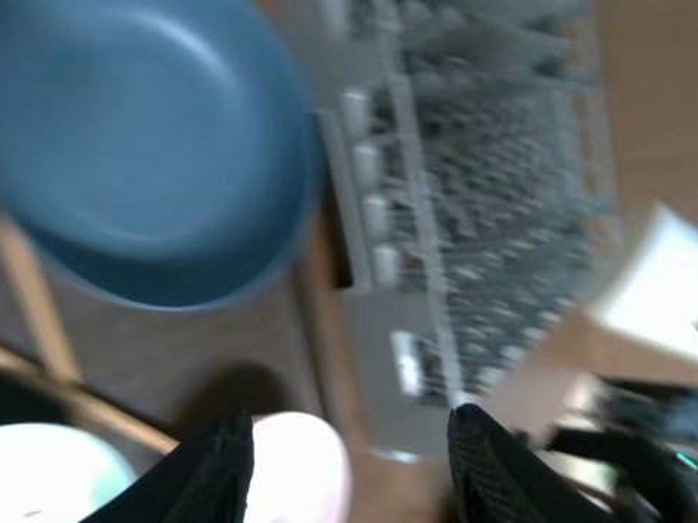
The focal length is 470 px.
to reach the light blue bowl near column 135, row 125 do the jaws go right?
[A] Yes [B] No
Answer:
[B] No
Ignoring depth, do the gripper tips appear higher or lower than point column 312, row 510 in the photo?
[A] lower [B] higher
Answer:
[B] higher
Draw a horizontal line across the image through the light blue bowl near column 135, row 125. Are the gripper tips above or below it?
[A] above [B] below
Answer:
[B] below
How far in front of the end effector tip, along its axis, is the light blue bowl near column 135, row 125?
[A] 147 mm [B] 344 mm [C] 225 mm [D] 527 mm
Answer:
[C] 225 mm
